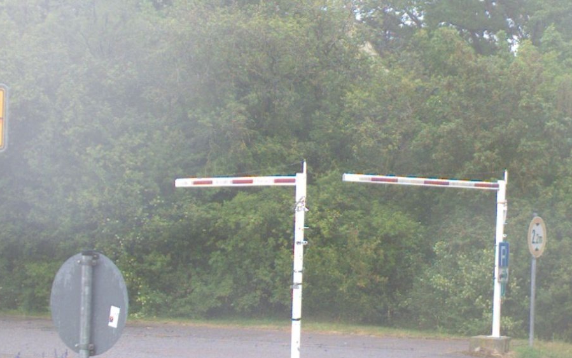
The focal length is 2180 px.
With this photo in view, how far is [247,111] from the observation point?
136ft

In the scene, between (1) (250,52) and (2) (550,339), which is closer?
(2) (550,339)

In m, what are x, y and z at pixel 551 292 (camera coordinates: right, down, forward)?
(4.70, 1.98, 38.50)

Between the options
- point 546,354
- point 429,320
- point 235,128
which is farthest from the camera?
point 235,128

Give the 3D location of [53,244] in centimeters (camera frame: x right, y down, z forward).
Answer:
(-452, 125, 4236)

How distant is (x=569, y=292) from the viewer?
38251 millimetres

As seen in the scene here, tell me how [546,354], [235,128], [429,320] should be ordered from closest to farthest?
[546,354] < [429,320] < [235,128]

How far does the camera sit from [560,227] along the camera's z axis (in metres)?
32.1

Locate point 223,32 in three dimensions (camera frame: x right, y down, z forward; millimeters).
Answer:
(-1188, -2765, 41521)

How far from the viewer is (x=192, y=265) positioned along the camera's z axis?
136 feet

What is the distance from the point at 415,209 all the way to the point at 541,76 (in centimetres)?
352

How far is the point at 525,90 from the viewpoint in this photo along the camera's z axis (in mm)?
42631

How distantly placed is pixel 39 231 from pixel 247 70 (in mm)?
5150

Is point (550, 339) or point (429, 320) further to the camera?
point (429, 320)

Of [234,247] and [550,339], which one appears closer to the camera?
[550,339]

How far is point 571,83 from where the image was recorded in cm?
4306

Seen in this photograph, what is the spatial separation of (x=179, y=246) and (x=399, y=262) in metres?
4.19

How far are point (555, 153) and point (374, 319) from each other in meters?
4.68

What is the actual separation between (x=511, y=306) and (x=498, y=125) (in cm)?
431

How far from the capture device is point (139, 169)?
136ft

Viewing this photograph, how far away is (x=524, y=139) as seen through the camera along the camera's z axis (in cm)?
4168

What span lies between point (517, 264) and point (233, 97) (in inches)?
436

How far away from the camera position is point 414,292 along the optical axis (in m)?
41.4
